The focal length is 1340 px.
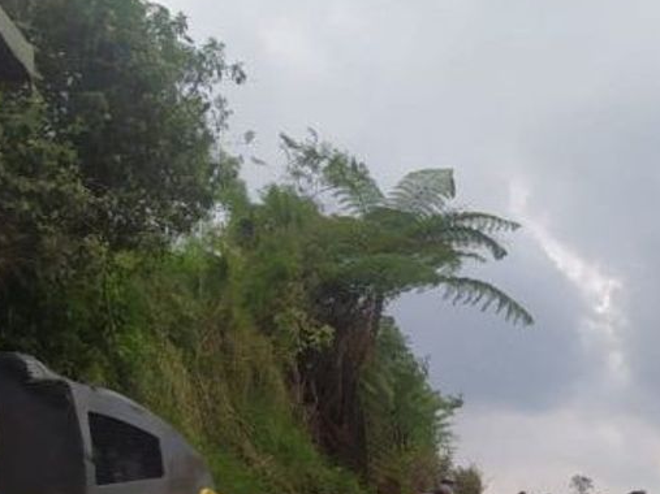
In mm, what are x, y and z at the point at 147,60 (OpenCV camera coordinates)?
(-1262, -1306, 9716)

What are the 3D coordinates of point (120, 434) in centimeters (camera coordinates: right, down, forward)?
(-56, 51, 371)

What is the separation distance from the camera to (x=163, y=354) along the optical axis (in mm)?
14012

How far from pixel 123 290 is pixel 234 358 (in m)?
5.34

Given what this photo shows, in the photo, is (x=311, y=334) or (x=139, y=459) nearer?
(x=139, y=459)

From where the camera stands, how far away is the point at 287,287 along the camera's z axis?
752 inches

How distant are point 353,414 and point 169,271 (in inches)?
283

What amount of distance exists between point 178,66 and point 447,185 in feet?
37.5

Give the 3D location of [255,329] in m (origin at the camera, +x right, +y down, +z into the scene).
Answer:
(-0.98, 1.11, 18.24)

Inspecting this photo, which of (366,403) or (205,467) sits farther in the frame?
(366,403)

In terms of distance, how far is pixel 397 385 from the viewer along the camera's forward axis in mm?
24872

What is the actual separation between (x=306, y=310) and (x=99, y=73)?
10.6 meters

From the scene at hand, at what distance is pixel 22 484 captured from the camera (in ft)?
10.4

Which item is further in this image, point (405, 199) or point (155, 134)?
point (405, 199)

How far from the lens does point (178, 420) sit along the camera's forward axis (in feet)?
45.0

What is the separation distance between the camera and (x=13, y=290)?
9912mm

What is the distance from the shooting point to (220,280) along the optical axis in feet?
58.7

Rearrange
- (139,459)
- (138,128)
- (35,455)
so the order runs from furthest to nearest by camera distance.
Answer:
(138,128), (139,459), (35,455)

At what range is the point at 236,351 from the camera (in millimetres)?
17248

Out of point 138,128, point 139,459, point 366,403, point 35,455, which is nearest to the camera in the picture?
point 35,455

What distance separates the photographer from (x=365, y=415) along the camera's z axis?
22330 mm

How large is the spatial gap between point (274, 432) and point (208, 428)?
208 centimetres

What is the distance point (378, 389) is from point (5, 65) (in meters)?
19.5
